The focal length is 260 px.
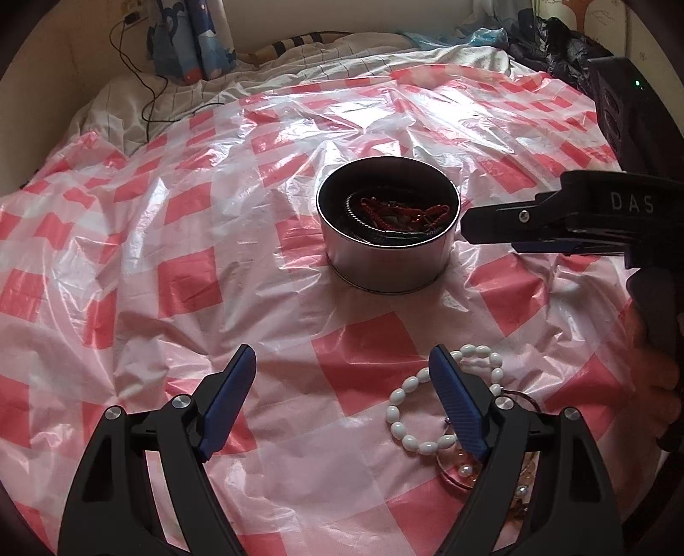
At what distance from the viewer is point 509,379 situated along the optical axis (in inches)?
5.01

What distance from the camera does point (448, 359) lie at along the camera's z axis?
0.096 meters

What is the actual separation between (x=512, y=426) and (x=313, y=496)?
10.1 cm

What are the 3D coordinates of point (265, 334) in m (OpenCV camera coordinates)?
(-0.050, 0.037, 0.164)

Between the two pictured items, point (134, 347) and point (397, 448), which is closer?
point (397, 448)

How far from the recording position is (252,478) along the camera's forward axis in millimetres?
107

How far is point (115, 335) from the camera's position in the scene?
15.7 centimetres

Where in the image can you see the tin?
(388, 227)

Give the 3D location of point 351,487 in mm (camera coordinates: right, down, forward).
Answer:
(5, 105, 103)

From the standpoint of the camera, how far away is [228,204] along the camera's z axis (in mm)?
232

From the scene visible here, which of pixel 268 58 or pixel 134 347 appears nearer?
pixel 134 347

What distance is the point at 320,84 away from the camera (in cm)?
45.5

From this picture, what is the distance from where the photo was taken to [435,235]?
156mm

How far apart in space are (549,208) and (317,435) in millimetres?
156

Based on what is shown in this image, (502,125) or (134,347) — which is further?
(502,125)

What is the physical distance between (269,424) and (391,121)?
381 mm

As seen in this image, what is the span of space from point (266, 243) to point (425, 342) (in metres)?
0.138

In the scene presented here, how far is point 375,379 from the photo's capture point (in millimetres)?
142
